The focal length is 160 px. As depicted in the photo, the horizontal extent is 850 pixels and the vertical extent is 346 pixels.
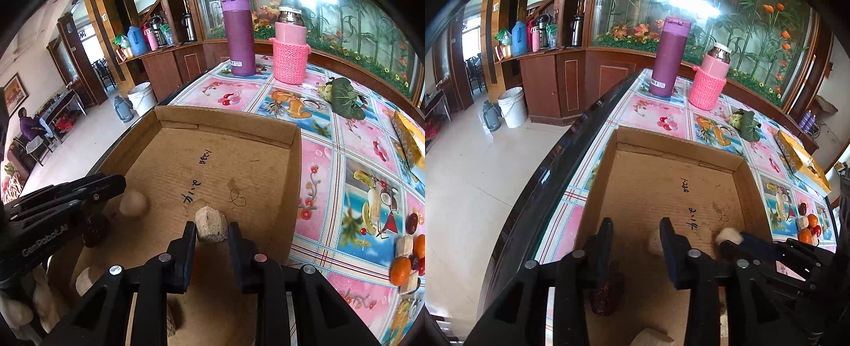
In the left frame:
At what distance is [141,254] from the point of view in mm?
136

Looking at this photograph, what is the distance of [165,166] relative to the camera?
0.192 metres

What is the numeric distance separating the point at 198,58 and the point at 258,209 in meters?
1.407

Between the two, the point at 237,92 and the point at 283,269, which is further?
the point at 237,92

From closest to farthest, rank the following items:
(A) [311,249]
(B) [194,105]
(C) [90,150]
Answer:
(A) [311,249], (B) [194,105], (C) [90,150]

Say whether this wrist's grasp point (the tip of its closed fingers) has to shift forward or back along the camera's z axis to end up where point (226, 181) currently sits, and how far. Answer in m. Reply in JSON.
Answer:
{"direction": "forward", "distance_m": 0.037}

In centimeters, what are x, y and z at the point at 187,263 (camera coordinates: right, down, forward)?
(-1.2, 4.2, 7.9)

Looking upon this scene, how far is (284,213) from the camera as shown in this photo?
12.3cm

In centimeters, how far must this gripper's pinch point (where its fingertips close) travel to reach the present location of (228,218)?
2.2

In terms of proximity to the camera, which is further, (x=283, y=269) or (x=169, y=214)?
(x=169, y=214)

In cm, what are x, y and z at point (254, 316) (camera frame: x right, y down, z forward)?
(3.5, 10.5, 9.3)

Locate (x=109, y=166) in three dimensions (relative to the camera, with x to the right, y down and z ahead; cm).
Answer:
(-12.9, -2.2, 17.9)

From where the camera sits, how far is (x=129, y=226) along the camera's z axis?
0.507 feet

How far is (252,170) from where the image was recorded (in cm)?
16.9

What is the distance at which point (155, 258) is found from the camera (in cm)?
7.6

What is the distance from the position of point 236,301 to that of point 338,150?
21.5cm

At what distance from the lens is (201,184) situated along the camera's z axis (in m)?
0.168

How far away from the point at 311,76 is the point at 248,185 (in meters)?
0.378

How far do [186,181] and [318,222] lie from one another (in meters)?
0.144

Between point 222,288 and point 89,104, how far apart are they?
4152 millimetres

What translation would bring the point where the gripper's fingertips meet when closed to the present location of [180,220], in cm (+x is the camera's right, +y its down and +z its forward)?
(-3.0, -0.2, 2.1)

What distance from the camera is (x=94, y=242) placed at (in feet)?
0.459

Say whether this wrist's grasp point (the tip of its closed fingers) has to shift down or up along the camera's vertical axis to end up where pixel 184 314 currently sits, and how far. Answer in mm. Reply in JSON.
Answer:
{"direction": "down", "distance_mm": 71}

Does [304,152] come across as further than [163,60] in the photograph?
No

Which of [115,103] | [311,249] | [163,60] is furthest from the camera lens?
[115,103]

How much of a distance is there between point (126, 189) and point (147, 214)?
0.051m

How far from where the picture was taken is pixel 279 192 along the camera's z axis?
15.1 centimetres
